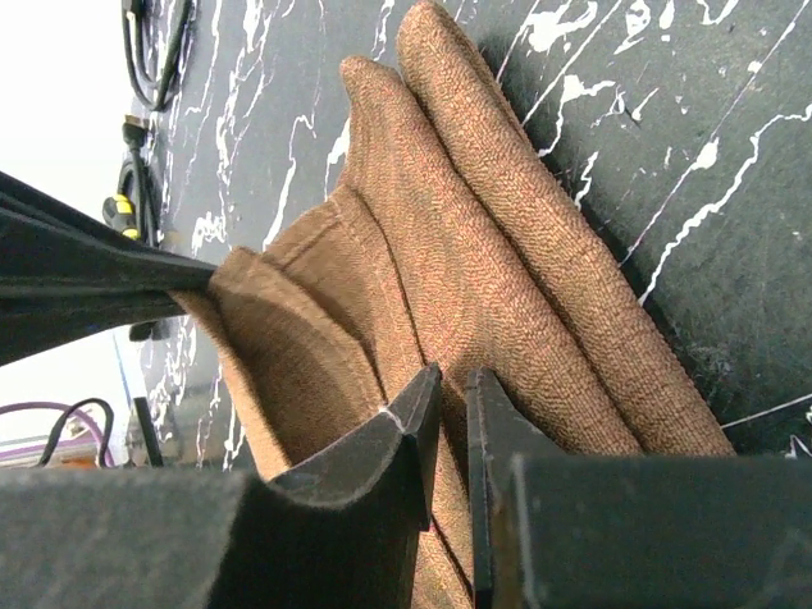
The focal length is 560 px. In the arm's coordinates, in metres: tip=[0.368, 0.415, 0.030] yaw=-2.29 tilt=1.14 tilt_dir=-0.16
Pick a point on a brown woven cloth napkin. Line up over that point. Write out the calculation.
Brown woven cloth napkin: at (446, 268)
Spot straight below the gripper: (452, 378)
Error right in the image ≈ 0.001 m
Error up in the image ≈ 0.030 m
Image right, in the arm's axes = (cos(yaw), sin(yaw)) = (cos(-2.29), sin(-2.29)) = (-0.659, -0.752)
Image up, in the arm's axes = (-sin(yaw), cos(yaw)) = (0.752, -0.659)
Move = error right × image right + error up × image up = 0.001 × (-0.659, -0.752) + 0.030 × (0.752, -0.659) = (0.022, -0.021) m
New position = tip + move = (0.368, 0.415) + (0.022, -0.021) = (0.390, 0.394) m
Distance to move = √(0.022² + (-0.021)²) = 0.030 m
Lined up already (within 0.02 m)? 0.030 ≥ 0.02, so no
